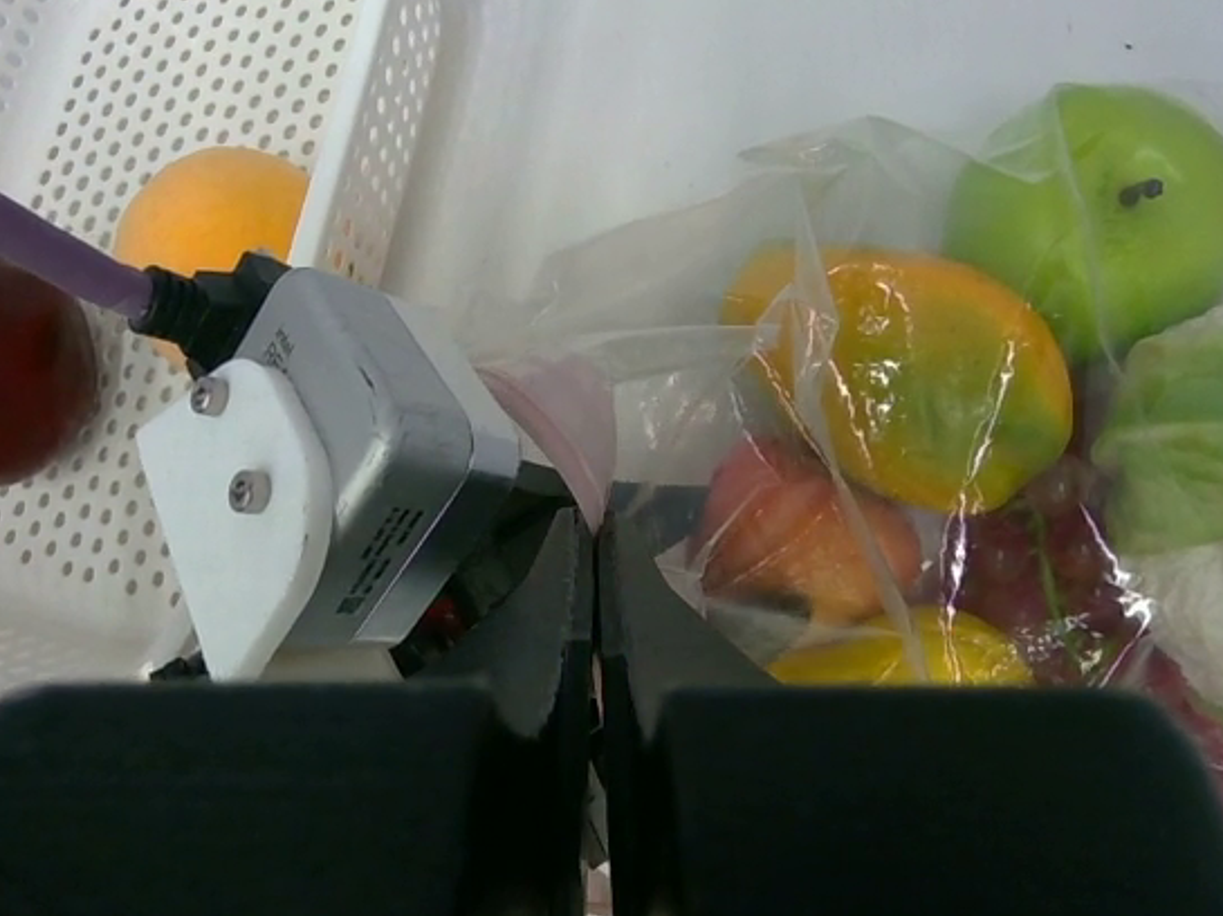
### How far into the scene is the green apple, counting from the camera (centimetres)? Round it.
about 23 centimeters

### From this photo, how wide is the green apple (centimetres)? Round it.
about 7 centimeters

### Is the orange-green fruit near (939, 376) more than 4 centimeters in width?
yes

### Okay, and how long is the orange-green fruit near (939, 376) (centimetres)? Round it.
about 8 centimeters

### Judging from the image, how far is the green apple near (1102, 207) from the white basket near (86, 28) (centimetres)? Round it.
about 42 centimeters

